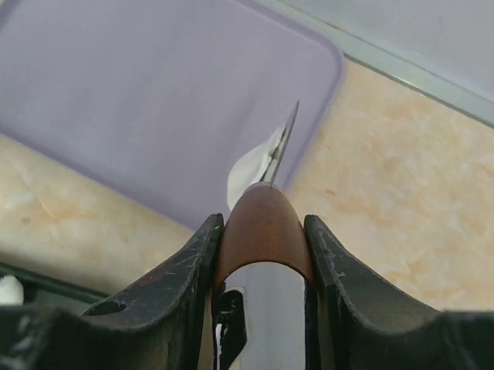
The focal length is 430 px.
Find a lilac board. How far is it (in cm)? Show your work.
Location: (132, 68)
Endpoints: (3, 2), (302, 156)
Apparent size = √((302 - 3)² + (156 - 2)²) = 336 px
Physical size ≈ 30.7 cm
Distance = focal length × physical size / apparent size = 430 × 30.7 / 336 = 39.3 cm
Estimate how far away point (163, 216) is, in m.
0.376
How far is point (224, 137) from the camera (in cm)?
39.0
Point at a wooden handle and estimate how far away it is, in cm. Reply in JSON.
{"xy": [262, 236], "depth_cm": 11.4}
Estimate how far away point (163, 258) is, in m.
0.370
